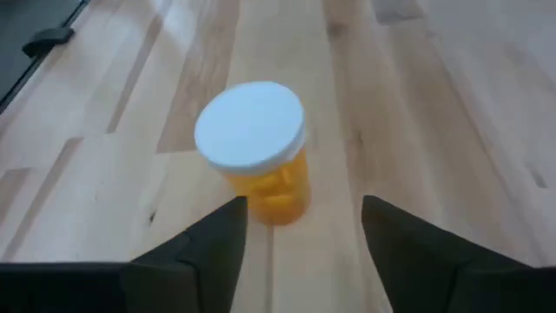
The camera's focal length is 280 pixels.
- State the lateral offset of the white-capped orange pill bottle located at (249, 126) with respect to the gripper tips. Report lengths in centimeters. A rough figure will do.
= left by 2
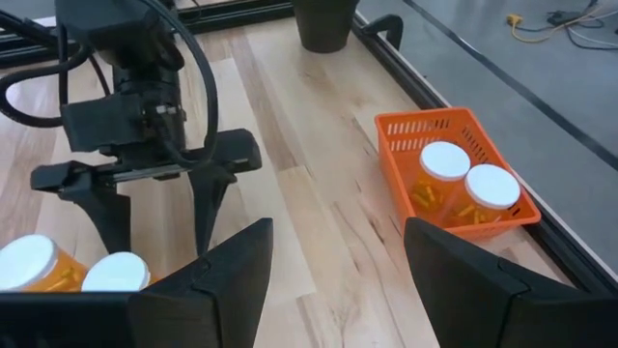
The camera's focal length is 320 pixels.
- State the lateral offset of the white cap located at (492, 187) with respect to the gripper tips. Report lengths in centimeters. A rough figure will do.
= right by 15
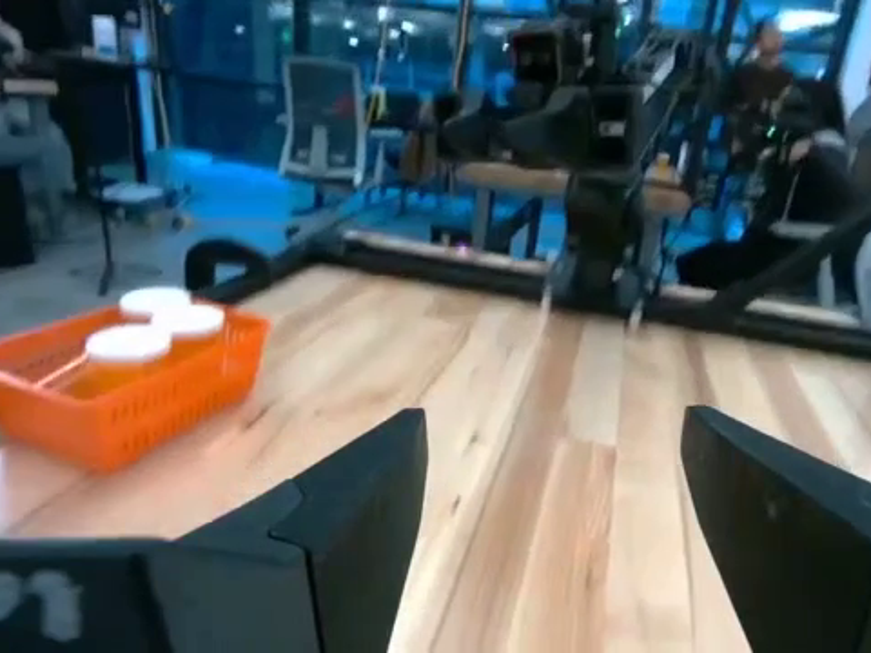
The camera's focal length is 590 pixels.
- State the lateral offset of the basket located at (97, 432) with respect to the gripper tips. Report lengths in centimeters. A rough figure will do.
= left by 24
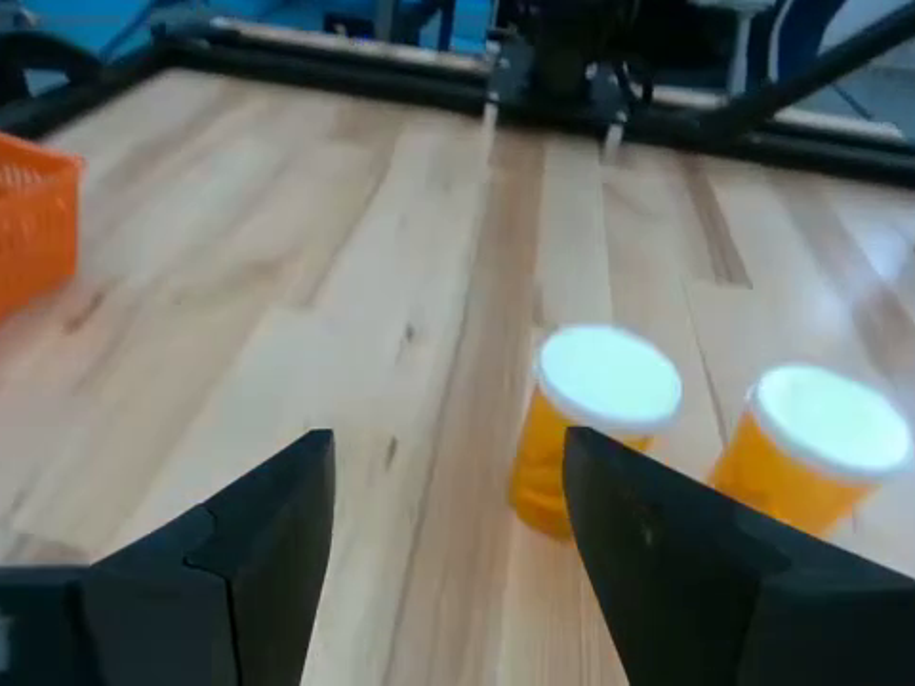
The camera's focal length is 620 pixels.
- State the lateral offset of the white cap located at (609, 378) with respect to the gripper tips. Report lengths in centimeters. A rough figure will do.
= right by 5
